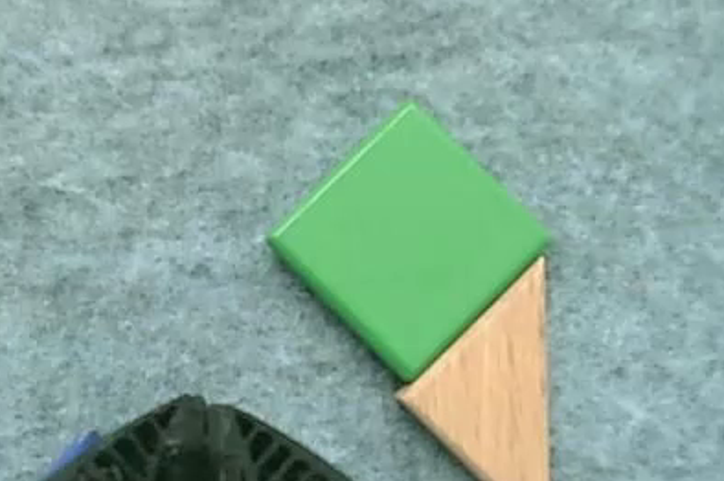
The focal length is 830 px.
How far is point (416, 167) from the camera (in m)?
0.141
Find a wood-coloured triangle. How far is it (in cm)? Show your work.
Pixel: (498, 401)
Edge pixels: (403, 404), (548, 400)
Apparent span = sqrt((548 - 403)**2 + (404 - 400)**2) = 145 px
Actual span ~ 2.4 cm
Distance from the camera = focal length * actual span / apparent span = 830 * 2.4 / 145 = 13.7 cm
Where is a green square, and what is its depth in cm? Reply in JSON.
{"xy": [410, 237], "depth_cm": 14.0}
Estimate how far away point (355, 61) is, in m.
0.152
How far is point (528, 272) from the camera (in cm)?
14.1
